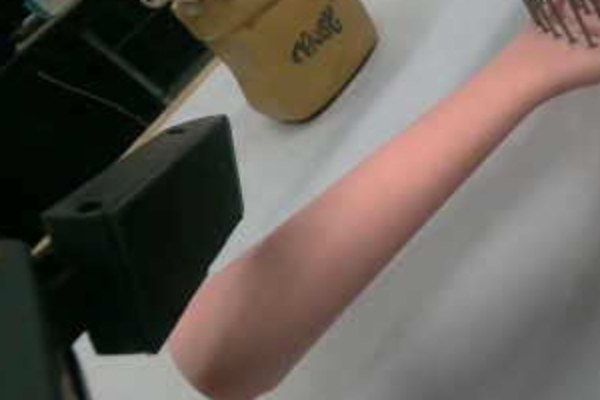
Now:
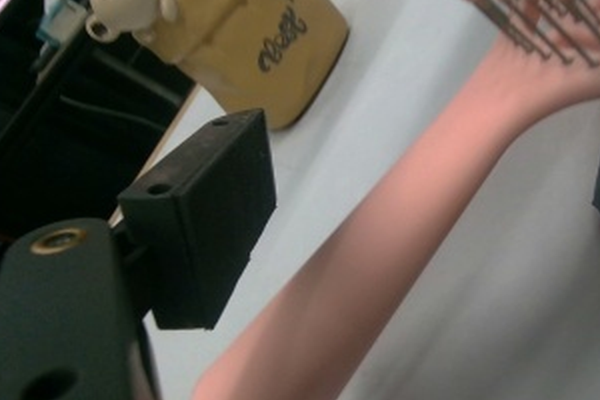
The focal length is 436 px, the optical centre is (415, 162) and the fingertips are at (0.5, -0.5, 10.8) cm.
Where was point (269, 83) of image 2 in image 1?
[298, 74]
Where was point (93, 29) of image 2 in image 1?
out of view
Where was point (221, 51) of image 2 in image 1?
[259, 35]
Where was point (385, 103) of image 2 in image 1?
[412, 107]
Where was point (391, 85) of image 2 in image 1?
[419, 92]
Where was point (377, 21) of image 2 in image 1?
[407, 34]
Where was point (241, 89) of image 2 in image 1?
[270, 76]
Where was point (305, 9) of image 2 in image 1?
[342, 11]
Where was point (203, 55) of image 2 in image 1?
[240, 37]
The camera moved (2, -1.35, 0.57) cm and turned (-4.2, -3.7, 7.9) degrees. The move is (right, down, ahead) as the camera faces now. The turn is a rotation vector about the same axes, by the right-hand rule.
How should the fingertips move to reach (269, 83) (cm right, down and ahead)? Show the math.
Match in image 1: (298, 74)
Lens distortion: small
Without the rotation = (298, 74) rotated by (4.2, 3.7, -7.9) degrees = (313, 57)
Shift in x = 313 - 269 = 44 px
Pixels from centre = 313 - 415 = -102 px
Depth = (focal length × move right - pixels from centre × move ahead) / shift = (436 × 2 - (-102) × 0.57) / 44 = (872 - (-58.14)) / 44 = 930.14 / 44 = 21.1 cm
Right of the camera = (x - centre x) × depth / focal length = (269 - 415) × 21.1 / 436 = -7.1 cm
Down from the camera = (y - centre y) × depth / focal length = (83 - 162) × 21.1 / 436 = -3.8 cm
From the fingertips = (right, down, depth) - fingertips = (-7.1, -3.8, 21.1) - (0.5, -0.5, 10.8) = (-7.6, -3.3, 10.3) cm
Would closing now pinch that exact spot? no
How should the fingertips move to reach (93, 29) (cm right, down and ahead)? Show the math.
Match in image 1: out of view, so can't triangulate
Depth by eye ≈ 17.3 cm
Right of the camera ≈ -12.9 cm
Down from the camera ≈ -5.4 cm
From the fingertips = (right, down, depth) - fingertips = (-12.9, -5.4, 17.3) - (0.5, -0.5, 10.8) = (-13.4, -4.9, 6.5) cm
Would closing now pinch that exact spot? no
